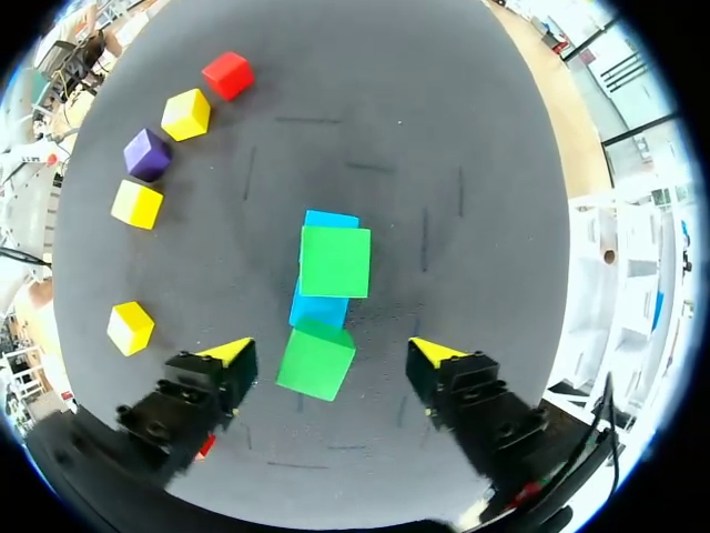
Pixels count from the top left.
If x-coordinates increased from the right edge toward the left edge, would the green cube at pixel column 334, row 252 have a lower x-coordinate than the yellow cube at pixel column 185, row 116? yes
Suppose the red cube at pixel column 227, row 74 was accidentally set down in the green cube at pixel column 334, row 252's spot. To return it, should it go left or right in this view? left
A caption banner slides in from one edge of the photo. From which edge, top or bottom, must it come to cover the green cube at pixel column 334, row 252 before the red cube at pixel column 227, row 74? bottom
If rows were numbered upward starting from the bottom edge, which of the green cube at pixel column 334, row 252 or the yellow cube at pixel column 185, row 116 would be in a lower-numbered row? the green cube
